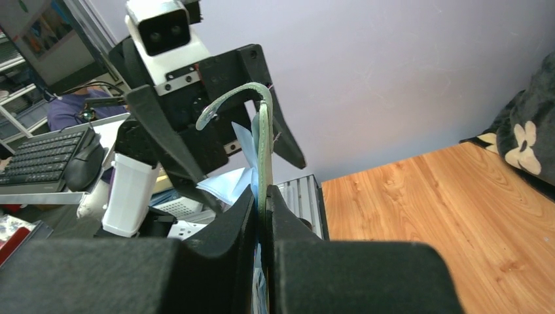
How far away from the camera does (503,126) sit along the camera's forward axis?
650 mm

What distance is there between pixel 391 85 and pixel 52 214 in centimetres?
401.8

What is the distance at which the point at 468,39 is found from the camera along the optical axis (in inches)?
23.22

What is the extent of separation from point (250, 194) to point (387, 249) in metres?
0.10

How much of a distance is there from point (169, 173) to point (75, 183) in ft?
1.10

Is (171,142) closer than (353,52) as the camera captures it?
Yes

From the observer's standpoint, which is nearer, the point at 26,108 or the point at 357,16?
the point at 357,16

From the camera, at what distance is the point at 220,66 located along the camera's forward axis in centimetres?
25.6

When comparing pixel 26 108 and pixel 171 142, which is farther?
pixel 26 108

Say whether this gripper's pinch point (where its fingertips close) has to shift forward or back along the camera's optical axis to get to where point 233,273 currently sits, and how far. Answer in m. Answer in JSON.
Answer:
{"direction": "back", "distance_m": 0.091}

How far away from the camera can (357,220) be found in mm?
630

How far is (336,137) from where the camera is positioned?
737 mm

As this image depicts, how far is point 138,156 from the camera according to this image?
1.197ft

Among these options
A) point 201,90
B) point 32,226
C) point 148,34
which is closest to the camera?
point 148,34

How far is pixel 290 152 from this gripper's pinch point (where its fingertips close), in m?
0.10

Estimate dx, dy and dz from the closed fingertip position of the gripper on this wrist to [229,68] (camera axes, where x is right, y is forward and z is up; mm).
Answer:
(-36, 111, 100)

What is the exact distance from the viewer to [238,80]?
0.27 m

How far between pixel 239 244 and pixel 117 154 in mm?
358

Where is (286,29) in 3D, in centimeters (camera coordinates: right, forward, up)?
(2.5, 58.7, 26.3)

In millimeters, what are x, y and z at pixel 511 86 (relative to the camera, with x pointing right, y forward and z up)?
(548, 645, 161)

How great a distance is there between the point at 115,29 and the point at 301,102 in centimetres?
43.8

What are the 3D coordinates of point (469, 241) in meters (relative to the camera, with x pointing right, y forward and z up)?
(0.350, 0.501, -0.155)

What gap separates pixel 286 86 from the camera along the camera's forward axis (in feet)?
2.17

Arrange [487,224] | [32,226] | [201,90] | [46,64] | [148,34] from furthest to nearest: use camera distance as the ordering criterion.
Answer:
[32,226] > [46,64] > [487,224] > [201,90] > [148,34]

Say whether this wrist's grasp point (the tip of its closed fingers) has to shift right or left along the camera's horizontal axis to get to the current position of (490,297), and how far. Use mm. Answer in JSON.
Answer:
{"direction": "right", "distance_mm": 336}

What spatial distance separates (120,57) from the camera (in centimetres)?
29.8

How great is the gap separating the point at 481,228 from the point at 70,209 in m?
3.90
